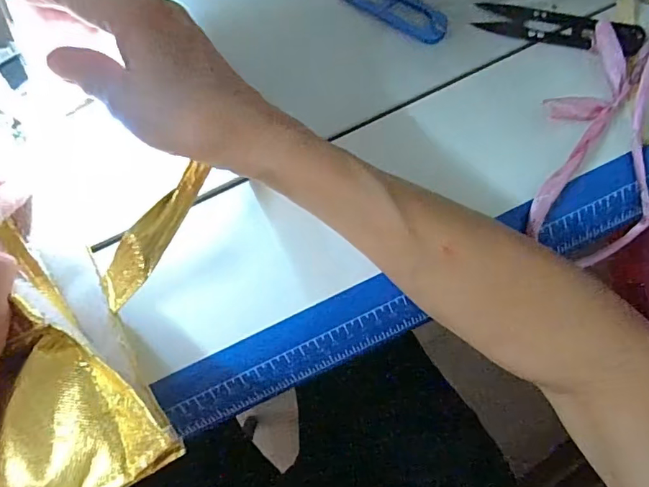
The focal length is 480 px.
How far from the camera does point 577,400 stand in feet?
0.795

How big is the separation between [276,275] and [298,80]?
123 mm

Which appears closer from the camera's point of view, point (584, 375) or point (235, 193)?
point (584, 375)

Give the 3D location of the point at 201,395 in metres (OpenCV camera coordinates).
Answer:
(-0.074, 0.091, 0.287)

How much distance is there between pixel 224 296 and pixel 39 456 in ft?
0.418

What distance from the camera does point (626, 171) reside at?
283 mm

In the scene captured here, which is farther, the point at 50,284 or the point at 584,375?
the point at 50,284

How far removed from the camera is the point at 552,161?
0.280m

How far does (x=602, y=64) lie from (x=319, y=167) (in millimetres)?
184

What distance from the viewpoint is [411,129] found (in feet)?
0.982

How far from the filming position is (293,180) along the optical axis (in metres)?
0.241

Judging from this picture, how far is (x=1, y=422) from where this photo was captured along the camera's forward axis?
0.866 feet

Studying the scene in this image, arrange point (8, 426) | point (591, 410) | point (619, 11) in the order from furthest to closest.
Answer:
point (619, 11), point (8, 426), point (591, 410)

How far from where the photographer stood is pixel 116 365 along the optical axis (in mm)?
272

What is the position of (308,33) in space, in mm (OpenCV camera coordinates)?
(-10, -134, 311)

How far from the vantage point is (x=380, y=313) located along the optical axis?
28.8 cm

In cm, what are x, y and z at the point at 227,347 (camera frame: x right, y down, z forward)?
(-5.8, 6.3, 28.7)

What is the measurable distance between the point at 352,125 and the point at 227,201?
0.297 feet

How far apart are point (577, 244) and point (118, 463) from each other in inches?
11.65

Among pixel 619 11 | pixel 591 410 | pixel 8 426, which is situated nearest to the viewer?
pixel 591 410

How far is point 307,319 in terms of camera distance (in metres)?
0.288

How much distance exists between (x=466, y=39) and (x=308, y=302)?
7.46 inches

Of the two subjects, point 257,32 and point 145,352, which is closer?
point 145,352
